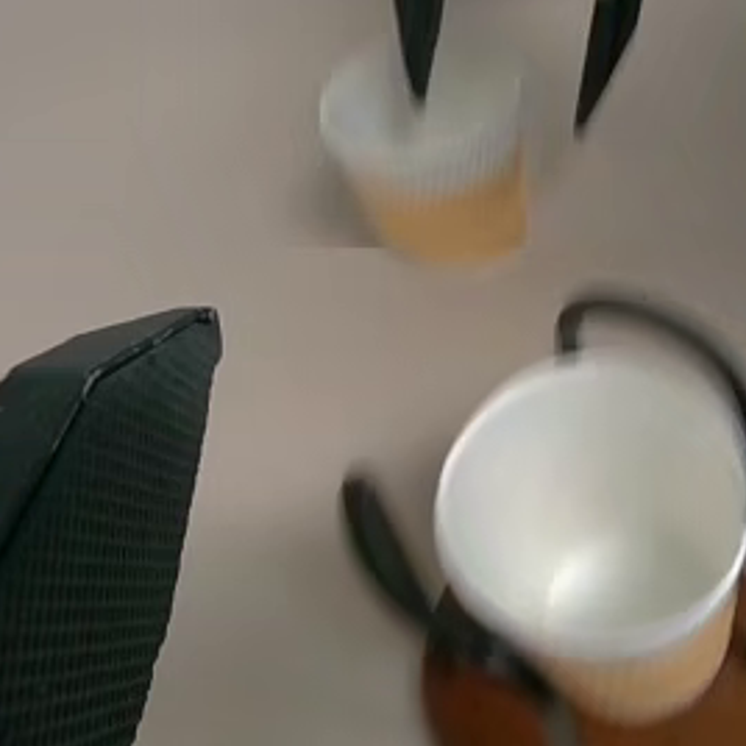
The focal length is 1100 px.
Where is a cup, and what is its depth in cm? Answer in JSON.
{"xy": [438, 171], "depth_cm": 36.2}
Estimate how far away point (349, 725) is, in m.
0.32
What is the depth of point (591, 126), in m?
0.46
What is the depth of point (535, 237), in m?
0.43
